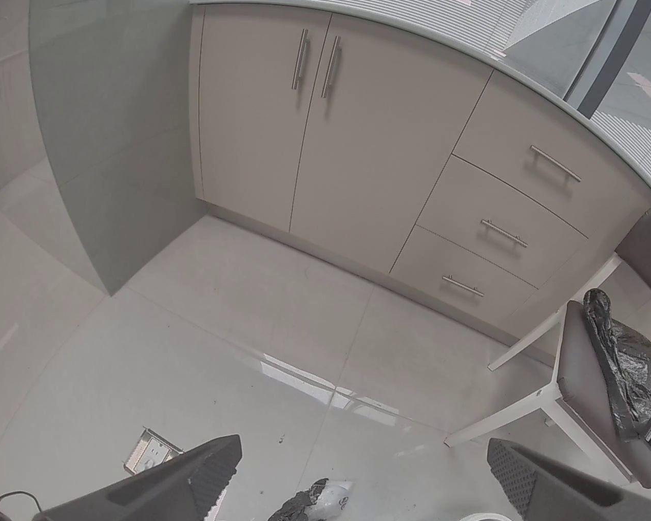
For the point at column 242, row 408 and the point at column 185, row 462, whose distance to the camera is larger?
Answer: The point at column 242, row 408 is further away.
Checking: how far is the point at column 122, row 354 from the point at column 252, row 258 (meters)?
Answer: 0.541 metres or so.
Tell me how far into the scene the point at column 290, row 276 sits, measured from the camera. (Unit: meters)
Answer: Estimated at 0.959 metres.
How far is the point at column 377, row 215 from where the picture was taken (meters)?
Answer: Approximately 0.774 metres.
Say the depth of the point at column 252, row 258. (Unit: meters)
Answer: The point at column 252, row 258 sits about 0.990 metres away.
